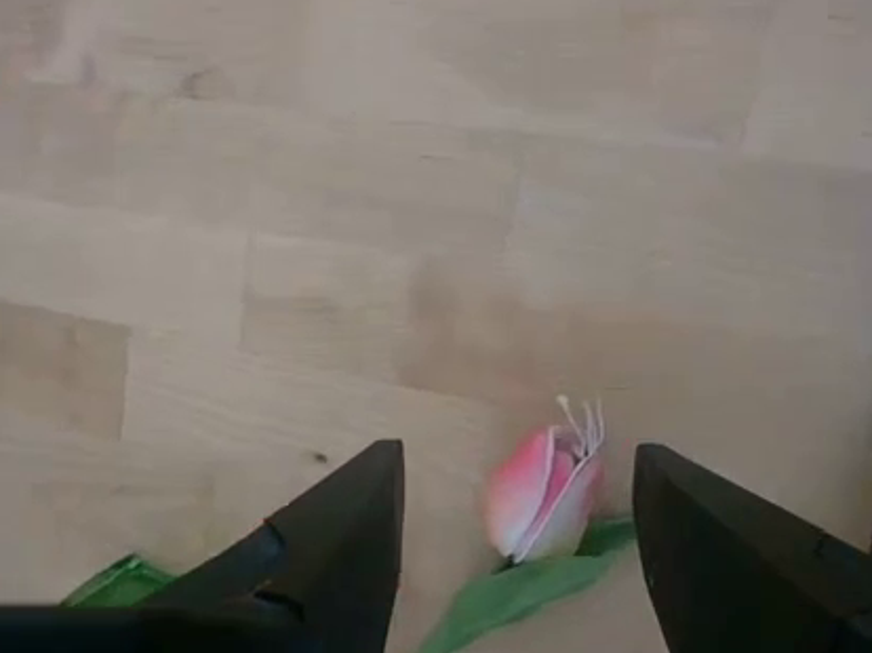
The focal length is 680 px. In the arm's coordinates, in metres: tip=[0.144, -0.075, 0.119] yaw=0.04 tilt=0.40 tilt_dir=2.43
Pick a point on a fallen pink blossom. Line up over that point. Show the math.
Fallen pink blossom: pixel (536, 491)
Spot straight below the gripper: (604, 370)
Offset right in the image ≈ -0.017 m
Offset up in the image ≈ -0.035 m
Image right, in the arm's axes = (cos(yaw), sin(yaw)) = (cos(0.04), sin(0.04)) = (0.999, 0.040)
Image up, in the arm's axes = (-sin(yaw), cos(yaw)) = (-0.040, 0.999)
Move = offset right * image right + offset up * image up = -0.017 * (0.999, 0.040) + (-0.035) * (-0.040, 0.999) = (-0.016, -0.036) m
Goal = tip + move = (0.144, -0.075) + (-0.016, -0.036) = (0.128, -0.111) m
Length of the move = sqrt((-0.016)^2 + (-0.036)^2) = 0.039 m
Already lined up (within 0.02 m)? 0.039 >= 0.02, so no
